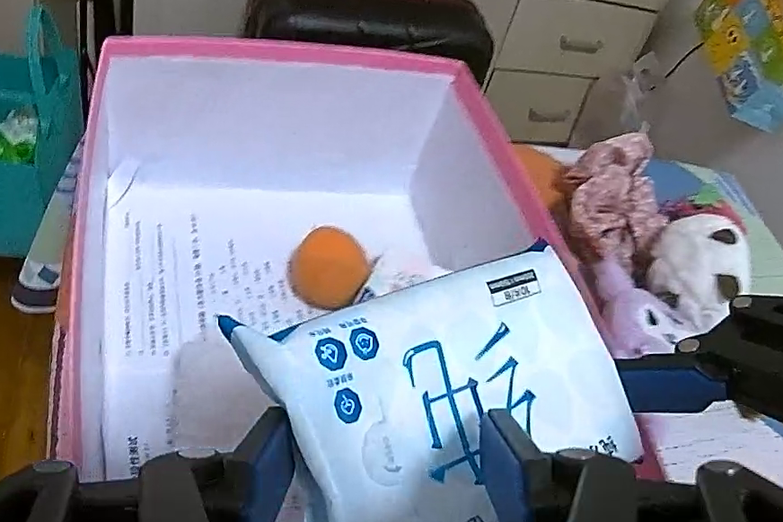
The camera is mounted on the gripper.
- One statement says the white plush toy at pixel (702, 253) is right of the image centre; another says it is left. Which should be rejected, the first or the second?
- the second
- If this photo were flipped top-to-bottom, which side of the white plush toy at pixel (702, 253) would the white tissue packet at pixel (383, 387) be on: left or right?
- left
- Would it be incorrect to say the white tissue packet at pixel (383, 387) sits farther from the lens than the orange ball at pixel (329, 269)?
- yes
- Adding atmospheric haze in post, where far objects fade toward gray, which of the white tissue packet at pixel (383, 387) or the white plush toy at pixel (702, 253) would keep more of its original color?
- the white tissue packet
